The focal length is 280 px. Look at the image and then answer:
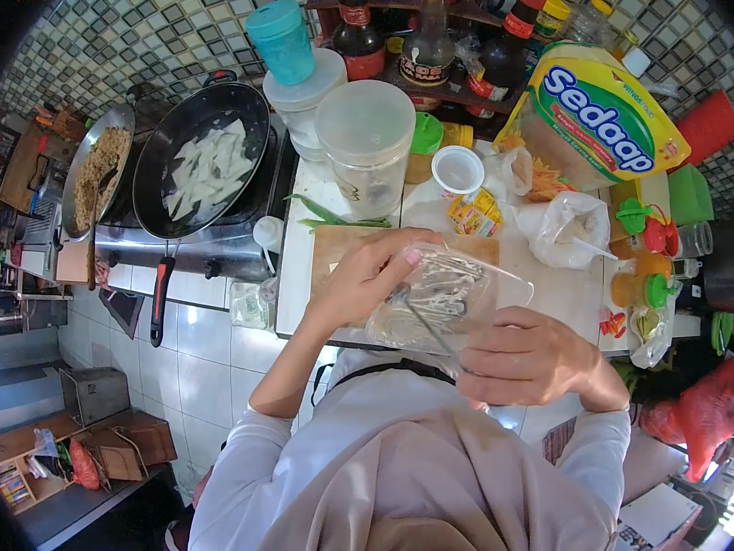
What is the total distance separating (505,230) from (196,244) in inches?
23.80

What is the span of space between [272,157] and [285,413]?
48.4 centimetres

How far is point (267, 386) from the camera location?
30.3 centimetres

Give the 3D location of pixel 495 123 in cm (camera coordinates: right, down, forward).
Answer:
(22.7, -27.8, 41.8)

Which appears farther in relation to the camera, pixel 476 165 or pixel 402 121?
pixel 476 165

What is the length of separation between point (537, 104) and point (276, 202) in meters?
0.512

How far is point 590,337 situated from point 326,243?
0.491 meters

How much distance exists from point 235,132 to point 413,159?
39.2 centimetres

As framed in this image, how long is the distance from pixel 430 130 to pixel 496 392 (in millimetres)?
301

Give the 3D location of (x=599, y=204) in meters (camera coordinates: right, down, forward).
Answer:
(0.326, -0.105, 0.289)

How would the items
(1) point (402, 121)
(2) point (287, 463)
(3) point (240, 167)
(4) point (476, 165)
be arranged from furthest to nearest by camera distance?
(3) point (240, 167) → (4) point (476, 165) → (1) point (402, 121) → (2) point (287, 463)

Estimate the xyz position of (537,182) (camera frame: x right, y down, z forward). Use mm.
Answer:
(249, -141, 347)

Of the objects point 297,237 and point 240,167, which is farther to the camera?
point 240,167

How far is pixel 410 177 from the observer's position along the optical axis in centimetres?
40.3

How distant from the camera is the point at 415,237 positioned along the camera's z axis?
254 mm

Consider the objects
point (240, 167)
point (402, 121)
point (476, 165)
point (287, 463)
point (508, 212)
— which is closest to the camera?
point (287, 463)

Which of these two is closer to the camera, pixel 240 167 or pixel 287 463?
pixel 287 463

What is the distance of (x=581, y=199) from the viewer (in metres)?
0.298

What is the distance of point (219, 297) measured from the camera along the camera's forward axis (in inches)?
25.35

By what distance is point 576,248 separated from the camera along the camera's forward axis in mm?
318

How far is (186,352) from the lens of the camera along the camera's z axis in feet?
4.454

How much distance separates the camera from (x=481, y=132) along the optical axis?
441 millimetres

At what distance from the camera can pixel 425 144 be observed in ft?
1.039
